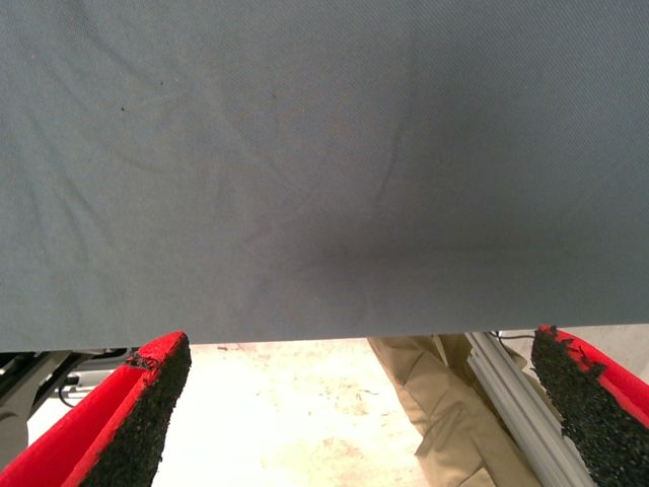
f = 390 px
Input: What distance is the metal rail at (512, 401) from the camera at?
Output: About 69.7 cm
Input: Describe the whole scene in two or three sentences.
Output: A grey, slightly wrinkled cloth surface fills most of the view, with a few tiny dark specks on it. Below its straight edge are a pale, stained floor, some tan material and silver metal bars. Two red gripper fingers with rough black pads reach in from the bottom corners.
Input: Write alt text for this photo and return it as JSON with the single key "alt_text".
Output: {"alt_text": "A grey fabric-covered surface seen from above, with two red and black gripper fingers at the lower corners and a pale floor beyond its edge."}
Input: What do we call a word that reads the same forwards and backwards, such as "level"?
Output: A word that reads the same in both directions is called a palindrome.
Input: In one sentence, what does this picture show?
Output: It shows a gripper with red and black fingers in front of a grey fabric surface, with a brightly lit floor, tan material and metal bars visible beyond the edge.
